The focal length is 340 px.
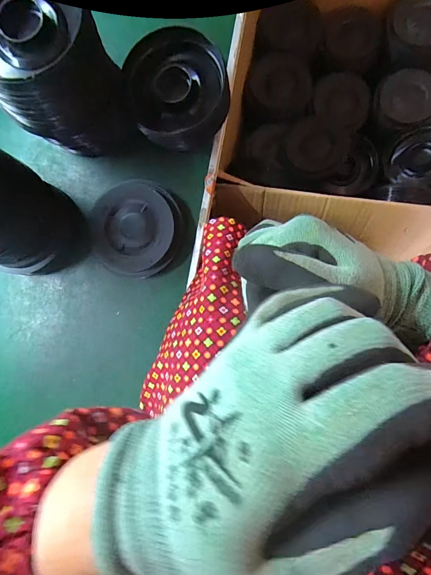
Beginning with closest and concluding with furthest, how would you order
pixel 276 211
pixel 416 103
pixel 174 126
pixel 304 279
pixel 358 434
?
pixel 358 434
pixel 304 279
pixel 174 126
pixel 276 211
pixel 416 103

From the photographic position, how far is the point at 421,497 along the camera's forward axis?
9.9cm

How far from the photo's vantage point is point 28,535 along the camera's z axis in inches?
5.92

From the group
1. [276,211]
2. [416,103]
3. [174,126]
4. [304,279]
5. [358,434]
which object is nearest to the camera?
[358,434]

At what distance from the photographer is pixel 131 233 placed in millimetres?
428

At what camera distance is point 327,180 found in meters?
0.654

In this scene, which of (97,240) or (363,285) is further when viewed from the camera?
(97,240)

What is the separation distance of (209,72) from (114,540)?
0.436m

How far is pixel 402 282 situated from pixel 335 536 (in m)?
0.165

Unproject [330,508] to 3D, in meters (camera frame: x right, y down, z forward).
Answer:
(0.036, 0.070, 0.107)

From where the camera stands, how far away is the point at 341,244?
0.699ft

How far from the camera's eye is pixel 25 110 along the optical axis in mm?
369

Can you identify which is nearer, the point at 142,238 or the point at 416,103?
the point at 142,238

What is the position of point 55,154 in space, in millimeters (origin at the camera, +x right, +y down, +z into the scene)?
(-221, -183, 466)

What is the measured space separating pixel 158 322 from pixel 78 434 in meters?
0.251

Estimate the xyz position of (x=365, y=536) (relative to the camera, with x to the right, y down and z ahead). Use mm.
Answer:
(44, 73, 99)

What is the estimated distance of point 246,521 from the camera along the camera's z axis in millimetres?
102

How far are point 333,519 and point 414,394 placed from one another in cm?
4.8

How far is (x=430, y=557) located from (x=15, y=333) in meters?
0.494

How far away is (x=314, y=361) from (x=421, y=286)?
0.147 metres

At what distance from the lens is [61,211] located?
0.431 metres

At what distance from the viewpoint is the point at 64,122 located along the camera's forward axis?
41.3cm
